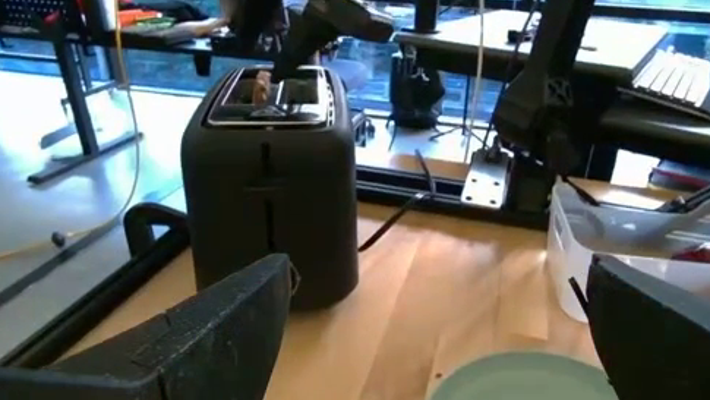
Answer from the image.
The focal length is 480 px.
Measure the straight-line distance from the point at column 589, row 194 to the point at column 97, row 30.
a. 3704 mm b. 6592 mm c. 2081 mm d. 11733 mm
Answer:
c
How far into the scene is the point at column 75, row 93, counting from the camera?
a. 1738 mm b. 2602 mm
Answer:
b
Is the point at column 343, row 311 farther from the camera than the point at column 589, row 194?
a. Yes b. No
Answer:
b
